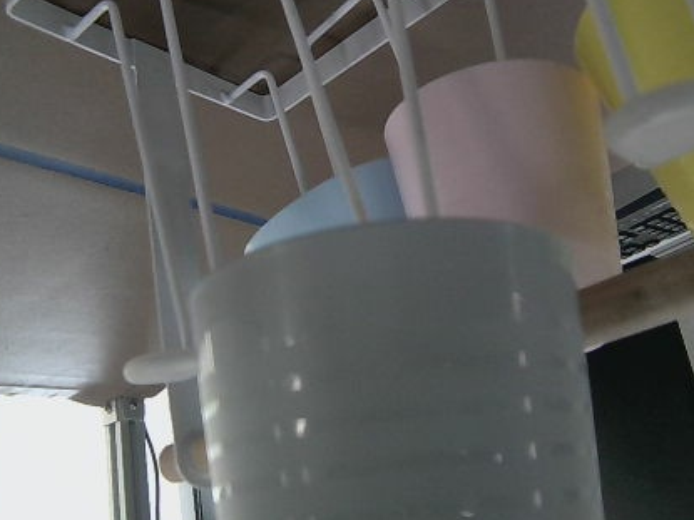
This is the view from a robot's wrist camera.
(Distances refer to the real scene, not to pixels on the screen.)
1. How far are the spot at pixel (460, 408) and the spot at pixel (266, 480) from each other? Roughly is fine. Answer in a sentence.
It comes to 3 cm.
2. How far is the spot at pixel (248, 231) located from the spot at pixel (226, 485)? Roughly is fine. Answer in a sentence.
That's roughly 40 cm.
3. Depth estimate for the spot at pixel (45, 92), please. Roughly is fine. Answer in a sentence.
I'd estimate 34 cm.
